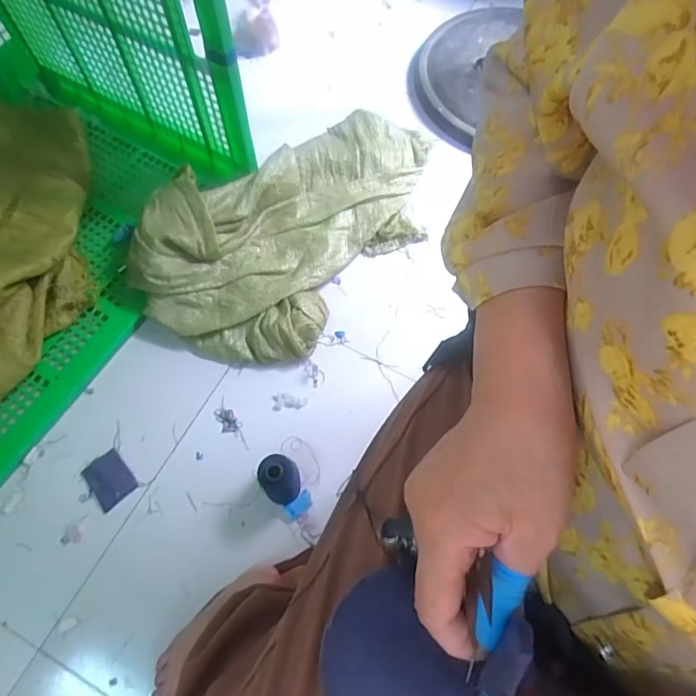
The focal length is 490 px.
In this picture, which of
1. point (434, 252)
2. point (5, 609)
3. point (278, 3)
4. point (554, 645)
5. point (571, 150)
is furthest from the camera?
point (278, 3)

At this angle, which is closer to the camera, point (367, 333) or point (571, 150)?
point (571, 150)

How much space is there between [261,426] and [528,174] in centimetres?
63.5

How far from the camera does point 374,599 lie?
0.839ft

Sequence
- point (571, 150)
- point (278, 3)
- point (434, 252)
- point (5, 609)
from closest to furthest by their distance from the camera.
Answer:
1. point (571, 150)
2. point (5, 609)
3. point (434, 252)
4. point (278, 3)

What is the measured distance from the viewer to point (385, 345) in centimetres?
87.7

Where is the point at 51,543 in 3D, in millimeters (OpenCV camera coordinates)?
(-450, 297, 748)

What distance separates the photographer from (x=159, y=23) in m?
0.753

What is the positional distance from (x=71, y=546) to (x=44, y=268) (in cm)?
43.4

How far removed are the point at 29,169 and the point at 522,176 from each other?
933 mm

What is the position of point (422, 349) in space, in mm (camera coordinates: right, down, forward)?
(133, 2, 879)

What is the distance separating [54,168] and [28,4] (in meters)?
0.284

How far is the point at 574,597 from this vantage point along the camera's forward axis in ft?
0.909

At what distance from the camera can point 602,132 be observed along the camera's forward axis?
17.1 cm

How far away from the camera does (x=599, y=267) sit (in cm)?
20.7

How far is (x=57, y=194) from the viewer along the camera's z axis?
891mm

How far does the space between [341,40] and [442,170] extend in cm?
47.9

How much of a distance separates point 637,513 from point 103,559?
0.767 metres

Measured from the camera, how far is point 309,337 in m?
0.848

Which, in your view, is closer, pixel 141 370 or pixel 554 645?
pixel 554 645

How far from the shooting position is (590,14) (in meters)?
0.193

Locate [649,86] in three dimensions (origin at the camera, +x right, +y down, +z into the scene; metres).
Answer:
(0.100, -0.086, 0.163)

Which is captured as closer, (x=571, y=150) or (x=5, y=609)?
(x=571, y=150)
